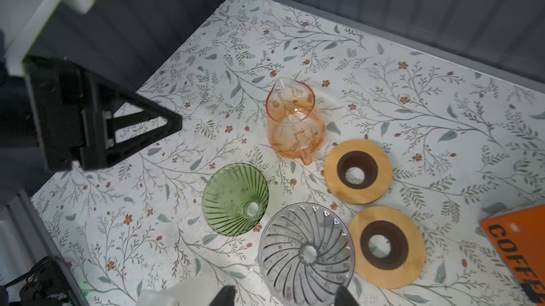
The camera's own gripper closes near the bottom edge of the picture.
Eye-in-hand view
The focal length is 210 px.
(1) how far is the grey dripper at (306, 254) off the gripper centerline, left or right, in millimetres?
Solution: 35 to the right
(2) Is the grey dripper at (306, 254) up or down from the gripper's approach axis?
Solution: down
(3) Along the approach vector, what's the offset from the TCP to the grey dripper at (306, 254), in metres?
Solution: 0.166
